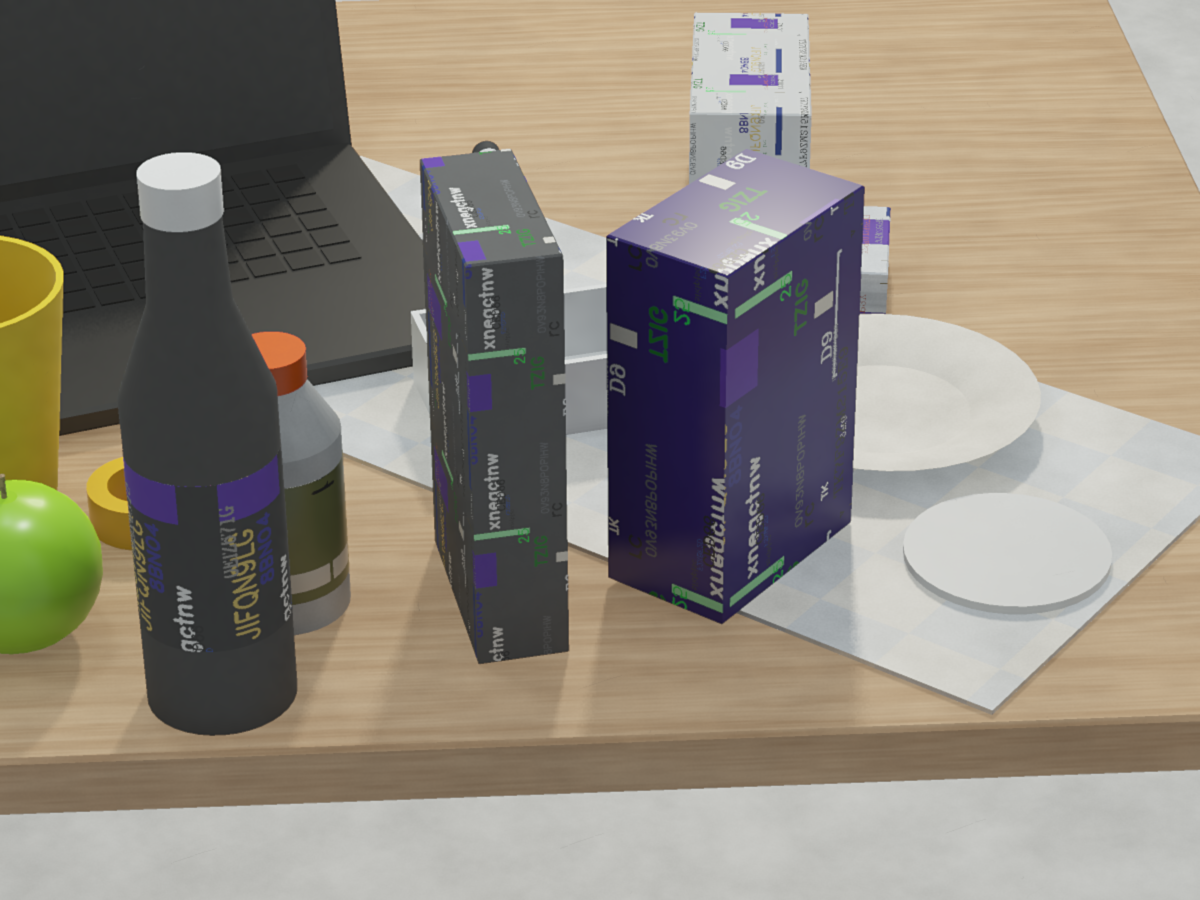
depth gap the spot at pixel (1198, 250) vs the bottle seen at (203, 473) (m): 0.41
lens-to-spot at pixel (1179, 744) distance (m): 1.25
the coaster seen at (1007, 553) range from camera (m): 1.33
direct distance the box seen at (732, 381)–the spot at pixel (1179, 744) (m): 0.23
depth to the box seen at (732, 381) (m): 1.24
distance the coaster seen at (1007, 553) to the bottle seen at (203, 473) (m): 0.36
